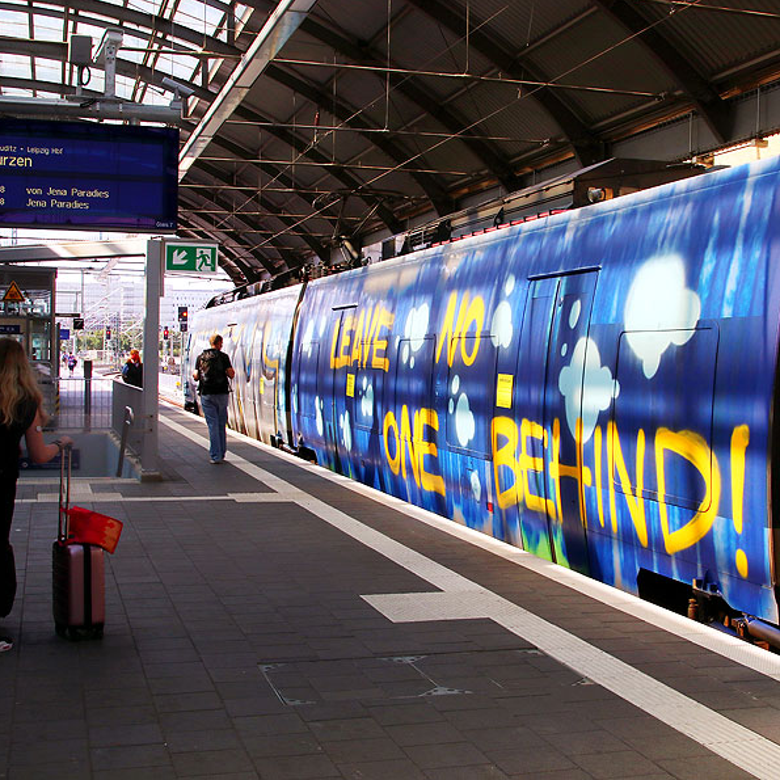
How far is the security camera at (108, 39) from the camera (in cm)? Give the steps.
Endpoints: (115, 28), (100, 62)
True span ≈ 36.0 cm
Apparent span = √((115 − 100)² + (62 − 28)²) = 37 px
Focal length ≈ 1130 px
Distance from the camera = focal length × true span ÷ apparent span = 1130 × 36.0 ÷ 37 = 1099.5 cm
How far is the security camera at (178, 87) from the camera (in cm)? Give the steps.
Endpoints: (161, 80), (193, 94)
True span ≈ 36.1 cm
Apparent span = √((193 − 161)² + (94 − 80)²) = 35 px
Distance from the camera = focal length × true span ÷ apparent span = 1130 × 36.1 ÷ 35 = 1165.5 cm
